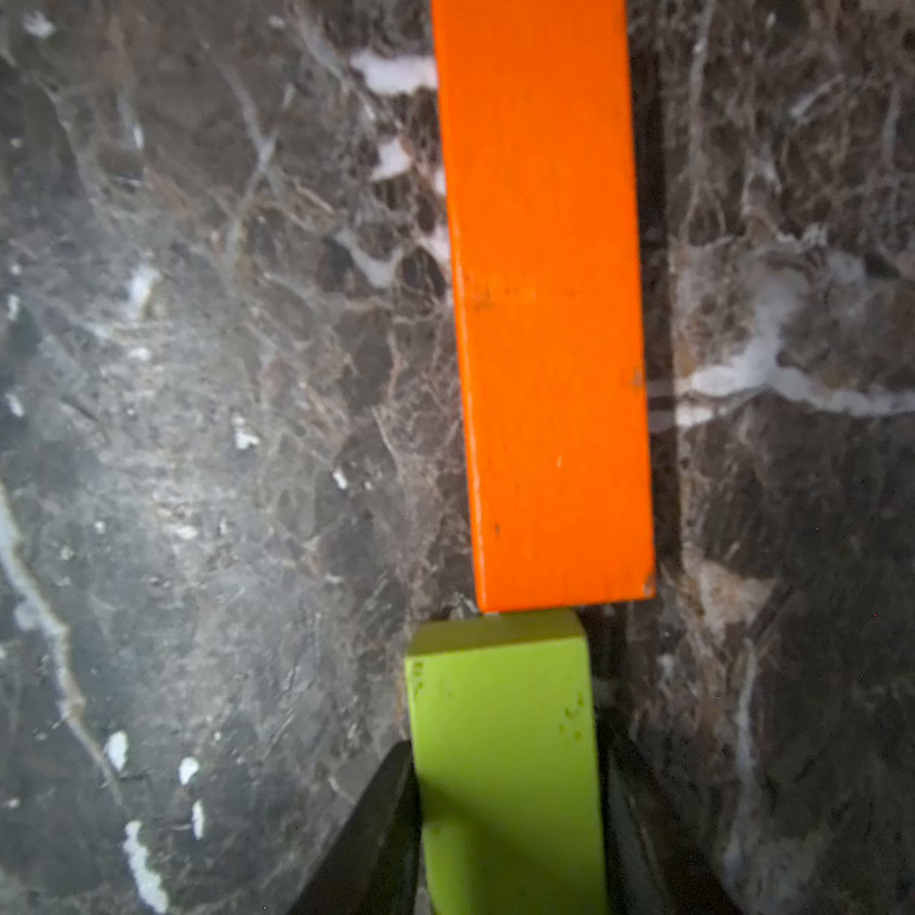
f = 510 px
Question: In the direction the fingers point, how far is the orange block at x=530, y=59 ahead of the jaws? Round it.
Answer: 3 cm

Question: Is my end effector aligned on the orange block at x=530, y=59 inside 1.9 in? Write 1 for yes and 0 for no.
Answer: 0

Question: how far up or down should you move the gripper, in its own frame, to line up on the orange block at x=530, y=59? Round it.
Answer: 10 cm up

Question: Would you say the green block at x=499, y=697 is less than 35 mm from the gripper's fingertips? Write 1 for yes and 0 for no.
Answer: 1

